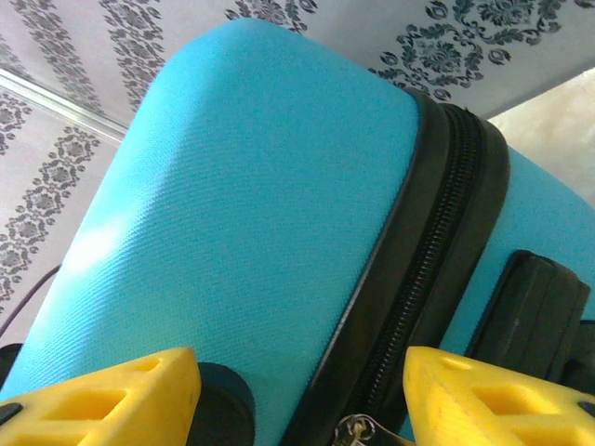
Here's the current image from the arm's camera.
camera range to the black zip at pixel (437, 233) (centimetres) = 11.5
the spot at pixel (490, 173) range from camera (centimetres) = 11.7
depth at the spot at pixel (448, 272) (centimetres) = 11.5
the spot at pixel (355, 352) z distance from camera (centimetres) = 11.3
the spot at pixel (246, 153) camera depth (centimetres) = 10.9
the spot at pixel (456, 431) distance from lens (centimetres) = 6.5
